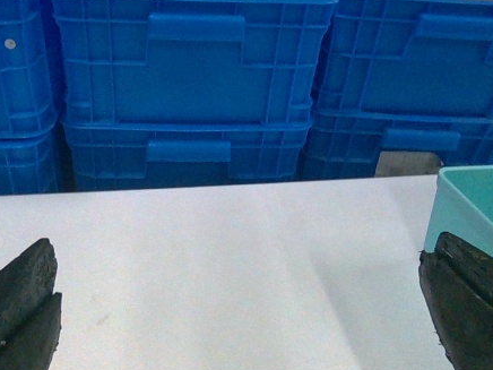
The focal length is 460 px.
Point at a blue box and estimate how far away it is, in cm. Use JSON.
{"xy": [202, 56], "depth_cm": 51.6}
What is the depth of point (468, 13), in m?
0.548
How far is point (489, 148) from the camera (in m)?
0.650
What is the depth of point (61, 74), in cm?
55.7
